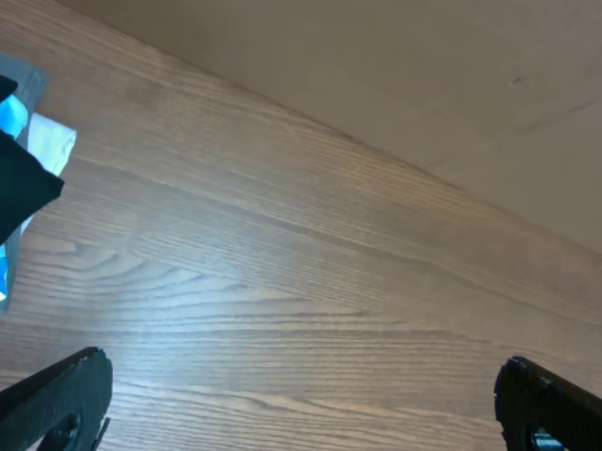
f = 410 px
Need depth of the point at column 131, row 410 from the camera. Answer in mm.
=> 400 millimetres
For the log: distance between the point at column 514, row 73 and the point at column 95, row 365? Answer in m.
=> 0.482 metres
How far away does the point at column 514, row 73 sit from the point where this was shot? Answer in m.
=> 0.433 metres
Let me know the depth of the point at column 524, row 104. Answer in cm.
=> 48.0 centimetres
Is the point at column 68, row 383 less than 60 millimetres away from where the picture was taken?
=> no
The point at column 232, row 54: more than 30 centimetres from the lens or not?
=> yes
